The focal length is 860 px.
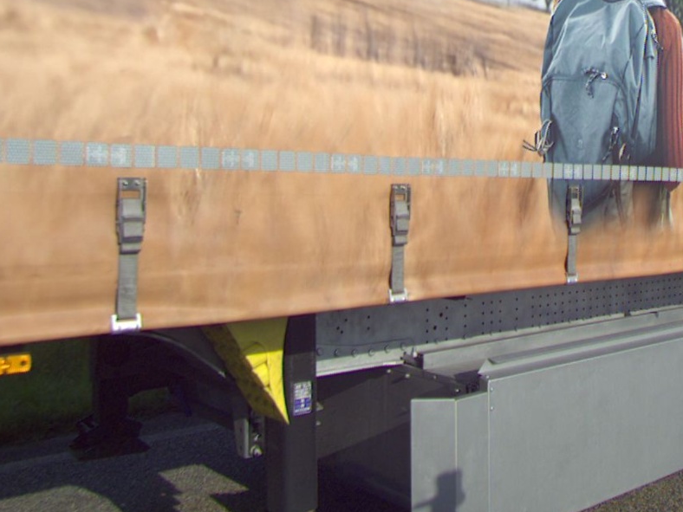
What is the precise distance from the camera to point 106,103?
2.38 metres

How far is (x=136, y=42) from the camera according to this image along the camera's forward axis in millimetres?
2362

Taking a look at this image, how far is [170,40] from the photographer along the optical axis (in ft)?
8.01

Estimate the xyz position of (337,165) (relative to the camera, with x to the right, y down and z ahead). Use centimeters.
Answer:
(-1, -24, 235)

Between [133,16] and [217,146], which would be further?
[133,16]

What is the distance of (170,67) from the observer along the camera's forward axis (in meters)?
2.28

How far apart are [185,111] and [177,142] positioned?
55cm

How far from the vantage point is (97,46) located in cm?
238

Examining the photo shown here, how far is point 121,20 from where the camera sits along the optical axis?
2430 mm

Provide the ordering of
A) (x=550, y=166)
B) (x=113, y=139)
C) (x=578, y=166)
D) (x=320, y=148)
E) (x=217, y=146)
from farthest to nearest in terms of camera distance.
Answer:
(x=550, y=166) > (x=578, y=166) > (x=320, y=148) > (x=217, y=146) > (x=113, y=139)

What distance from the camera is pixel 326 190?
113 inches

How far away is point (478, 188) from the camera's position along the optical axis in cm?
317

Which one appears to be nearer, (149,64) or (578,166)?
(149,64)

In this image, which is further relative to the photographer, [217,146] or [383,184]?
[383,184]

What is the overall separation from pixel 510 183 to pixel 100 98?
4.76 feet

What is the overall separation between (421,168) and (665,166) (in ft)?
3.74

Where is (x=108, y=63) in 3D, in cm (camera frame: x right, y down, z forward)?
(-62, -50, 236)

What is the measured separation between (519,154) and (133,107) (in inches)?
45.1

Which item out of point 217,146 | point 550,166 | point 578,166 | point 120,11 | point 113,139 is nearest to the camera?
point 113,139

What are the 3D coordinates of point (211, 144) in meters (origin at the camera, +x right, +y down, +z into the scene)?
(-0.32, -0.27, 2.15)

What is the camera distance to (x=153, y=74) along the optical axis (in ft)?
7.62

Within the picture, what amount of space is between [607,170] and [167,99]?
147 centimetres

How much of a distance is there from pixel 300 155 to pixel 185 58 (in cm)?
41
